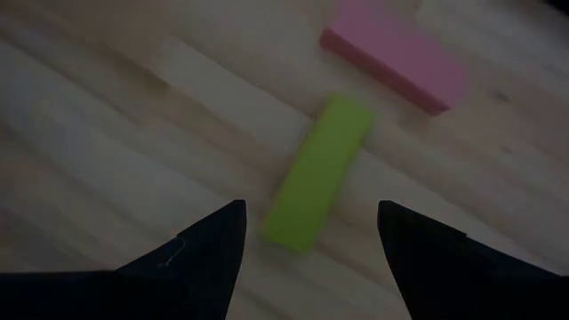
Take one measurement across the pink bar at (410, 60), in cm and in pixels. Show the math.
Real size ≈ 7.2 cm
Edges: (337, 15), (461, 92)
Apparent size = √((461 − 337)² + (92 − 15)²) = 146 px
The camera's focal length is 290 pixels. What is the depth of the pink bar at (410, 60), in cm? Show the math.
Depth = focal length × real size ÷ apparent size = 290 × 7.2 ÷ 146 = 14.3 cm
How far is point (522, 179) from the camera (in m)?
0.15
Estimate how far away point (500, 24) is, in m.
0.16
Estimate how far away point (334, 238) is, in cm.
14.4
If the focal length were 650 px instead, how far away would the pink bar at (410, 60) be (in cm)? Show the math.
Depth = focal length × real size ÷ apparent size = 650 × 7.2 ÷ 146 = 32.1 cm
